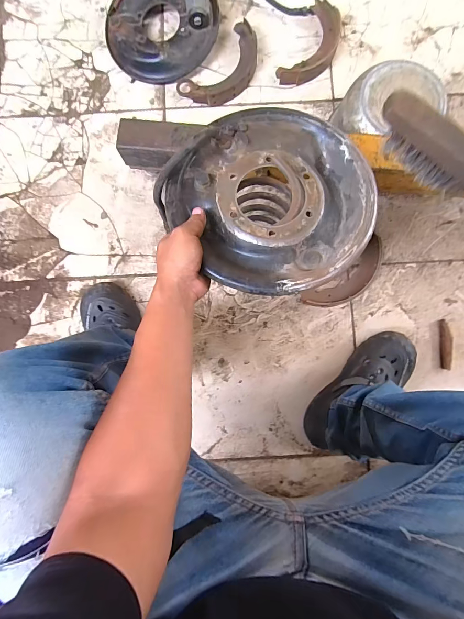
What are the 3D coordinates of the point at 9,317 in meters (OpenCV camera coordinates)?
(-0.503, 0.018, 0.726)

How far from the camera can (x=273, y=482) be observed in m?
0.67

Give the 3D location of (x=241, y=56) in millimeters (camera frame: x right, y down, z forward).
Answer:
(22, -585, 746)

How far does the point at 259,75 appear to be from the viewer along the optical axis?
76.5cm

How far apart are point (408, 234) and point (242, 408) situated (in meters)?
0.54

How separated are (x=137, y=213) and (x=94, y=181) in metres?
0.13

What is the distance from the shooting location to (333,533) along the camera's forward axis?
32.6 centimetres

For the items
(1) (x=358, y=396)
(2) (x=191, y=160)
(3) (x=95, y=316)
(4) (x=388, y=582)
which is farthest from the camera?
(3) (x=95, y=316)

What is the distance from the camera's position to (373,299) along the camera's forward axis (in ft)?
2.35

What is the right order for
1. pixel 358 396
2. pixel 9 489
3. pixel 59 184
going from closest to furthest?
pixel 9 489 < pixel 358 396 < pixel 59 184

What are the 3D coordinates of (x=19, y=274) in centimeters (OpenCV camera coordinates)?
(-48.5, -8.1, 73.5)

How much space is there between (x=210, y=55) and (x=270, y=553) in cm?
96.0

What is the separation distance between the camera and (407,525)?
30.7cm

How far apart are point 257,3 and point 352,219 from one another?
72.2cm

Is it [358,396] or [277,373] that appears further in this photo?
[277,373]

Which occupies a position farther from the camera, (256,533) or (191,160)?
(191,160)

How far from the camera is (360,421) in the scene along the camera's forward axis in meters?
0.53

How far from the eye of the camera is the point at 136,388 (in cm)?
30.3

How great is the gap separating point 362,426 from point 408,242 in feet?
1.44

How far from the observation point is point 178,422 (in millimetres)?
296

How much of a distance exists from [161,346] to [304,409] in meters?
0.46

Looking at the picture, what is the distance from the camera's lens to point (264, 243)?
41.0 cm
